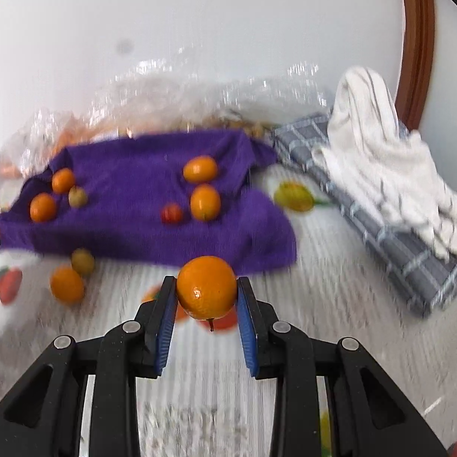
Input: Please check if the orange at (204, 204)'s width goes beyond 2 centimetres.
1: No 2: Yes
Output: 2: Yes
Input: Range to the purple towel at (129, 178)?
1: 9.1 centimetres 2: 57.6 centimetres 3: 31.2 centimetres 4: 16.9 centimetres
Output: 3: 31.2 centimetres
